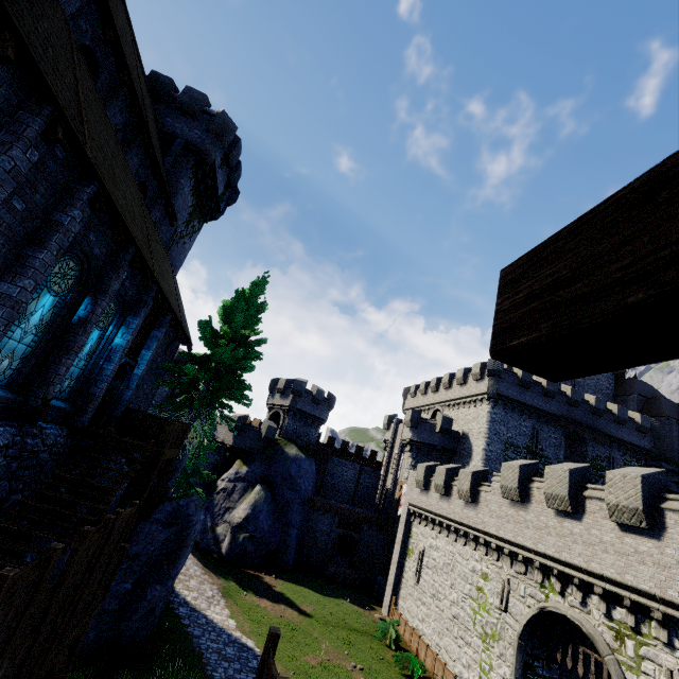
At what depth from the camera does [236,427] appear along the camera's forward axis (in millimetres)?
36125

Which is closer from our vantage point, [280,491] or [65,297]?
[65,297]

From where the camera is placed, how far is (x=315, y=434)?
136ft

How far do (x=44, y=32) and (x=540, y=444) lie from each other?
133 feet

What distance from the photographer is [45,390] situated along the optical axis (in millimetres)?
9312

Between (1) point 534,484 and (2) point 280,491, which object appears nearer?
(1) point 534,484

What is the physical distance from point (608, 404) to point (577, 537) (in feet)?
98.4

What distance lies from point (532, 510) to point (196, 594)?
19.6 metres

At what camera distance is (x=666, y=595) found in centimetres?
1099

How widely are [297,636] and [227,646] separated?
4.77 metres

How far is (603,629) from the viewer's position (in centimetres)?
1273

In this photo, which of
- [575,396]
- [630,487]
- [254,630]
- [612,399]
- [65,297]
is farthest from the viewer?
[612,399]

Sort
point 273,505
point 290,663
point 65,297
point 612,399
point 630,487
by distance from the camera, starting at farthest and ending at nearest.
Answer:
point 612,399 → point 273,505 → point 290,663 → point 630,487 → point 65,297

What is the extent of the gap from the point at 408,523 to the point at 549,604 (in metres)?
14.1

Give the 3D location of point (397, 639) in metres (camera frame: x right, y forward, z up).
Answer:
(3.79, 22.23, -19.63)

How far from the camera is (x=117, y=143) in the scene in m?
11.2

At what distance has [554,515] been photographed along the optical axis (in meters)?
15.7

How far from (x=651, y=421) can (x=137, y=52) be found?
54.2 metres

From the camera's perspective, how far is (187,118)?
21734 millimetres

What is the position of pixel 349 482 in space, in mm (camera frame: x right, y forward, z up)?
(1253, 42219, -17745)

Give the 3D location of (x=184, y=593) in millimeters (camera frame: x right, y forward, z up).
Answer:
(-9128, 19938, -14922)

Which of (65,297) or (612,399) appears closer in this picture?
(65,297)

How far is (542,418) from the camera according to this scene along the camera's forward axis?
3434 cm
